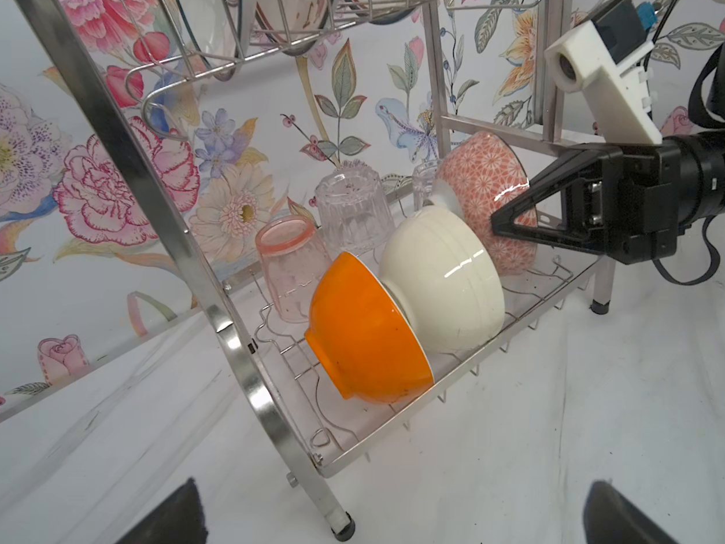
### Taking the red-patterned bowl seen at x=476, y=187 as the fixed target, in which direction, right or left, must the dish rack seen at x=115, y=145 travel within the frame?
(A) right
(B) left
A

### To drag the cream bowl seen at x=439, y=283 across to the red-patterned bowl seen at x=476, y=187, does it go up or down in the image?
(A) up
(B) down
A

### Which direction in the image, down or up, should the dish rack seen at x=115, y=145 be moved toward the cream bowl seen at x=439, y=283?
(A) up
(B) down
B

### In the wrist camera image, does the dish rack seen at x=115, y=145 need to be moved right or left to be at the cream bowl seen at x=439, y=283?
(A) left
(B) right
B

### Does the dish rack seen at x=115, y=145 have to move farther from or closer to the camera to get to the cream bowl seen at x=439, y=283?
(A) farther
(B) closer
A

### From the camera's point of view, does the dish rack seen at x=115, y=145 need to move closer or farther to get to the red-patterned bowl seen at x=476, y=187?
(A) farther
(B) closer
A

